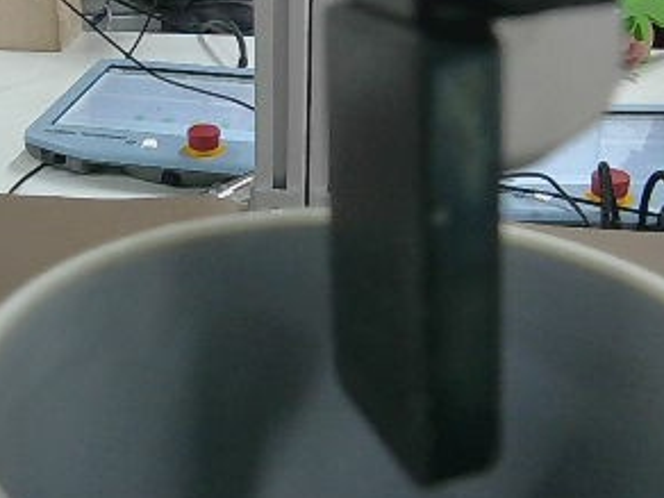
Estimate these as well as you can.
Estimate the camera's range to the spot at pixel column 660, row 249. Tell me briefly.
It's 61.8 cm away.

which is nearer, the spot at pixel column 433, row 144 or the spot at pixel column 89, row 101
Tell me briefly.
That would be the spot at pixel column 433, row 144.

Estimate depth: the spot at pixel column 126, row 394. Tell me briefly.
Somewhere near 13.2 cm.

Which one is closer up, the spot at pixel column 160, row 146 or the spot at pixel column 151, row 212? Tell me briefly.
The spot at pixel column 151, row 212 sits closer.

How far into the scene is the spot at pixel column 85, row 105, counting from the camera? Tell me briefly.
100.0 cm from the camera.

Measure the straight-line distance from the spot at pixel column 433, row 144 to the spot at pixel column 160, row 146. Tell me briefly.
Approximately 83.8 cm.

